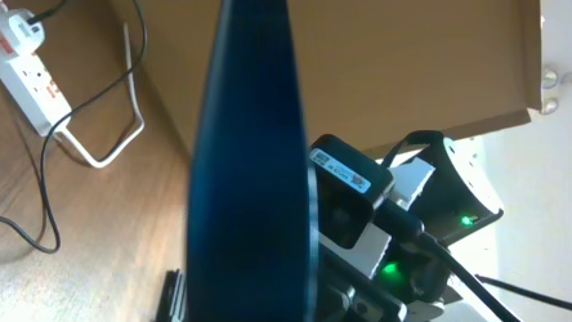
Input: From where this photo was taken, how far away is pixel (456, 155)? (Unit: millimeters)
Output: Pixel (456, 155) sits about 269 mm away.
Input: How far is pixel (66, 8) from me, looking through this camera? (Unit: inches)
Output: Around 25.9 in.
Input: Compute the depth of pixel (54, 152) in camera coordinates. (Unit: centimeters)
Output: Somewhere near 53.5 cm.
